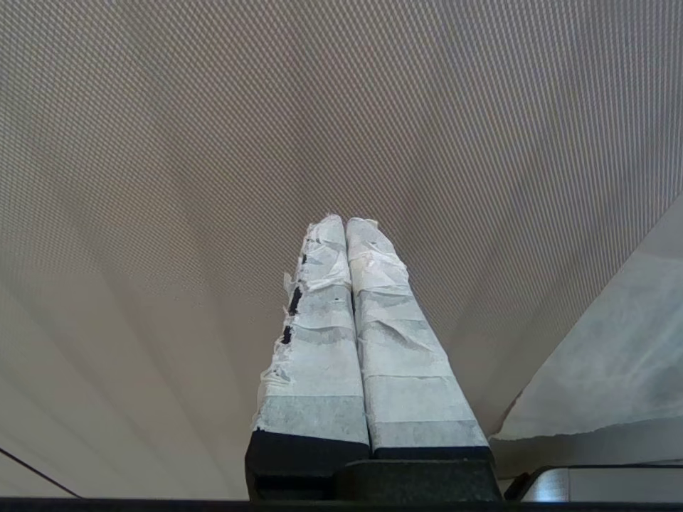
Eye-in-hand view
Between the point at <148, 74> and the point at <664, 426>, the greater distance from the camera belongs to the point at <664, 426>.
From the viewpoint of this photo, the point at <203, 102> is 17.3cm away.
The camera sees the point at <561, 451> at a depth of 62.4cm.
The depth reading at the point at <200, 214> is 21.3cm.
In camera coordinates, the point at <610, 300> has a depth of 35.1cm.
